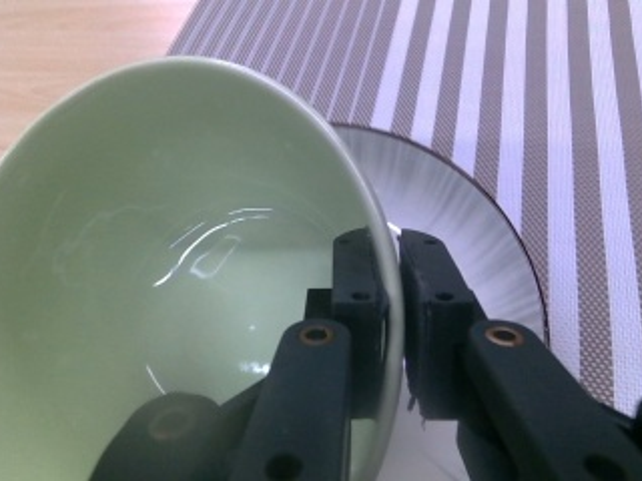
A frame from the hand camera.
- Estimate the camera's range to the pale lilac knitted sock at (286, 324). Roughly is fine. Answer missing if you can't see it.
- missing
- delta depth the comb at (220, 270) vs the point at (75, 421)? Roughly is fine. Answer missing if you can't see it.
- missing
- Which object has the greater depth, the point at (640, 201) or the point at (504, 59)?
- The point at (504, 59), it's more distant.
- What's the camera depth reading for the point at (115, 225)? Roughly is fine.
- I'd estimate 7 inches.
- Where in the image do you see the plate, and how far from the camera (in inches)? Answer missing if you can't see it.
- (464, 241), 7 inches
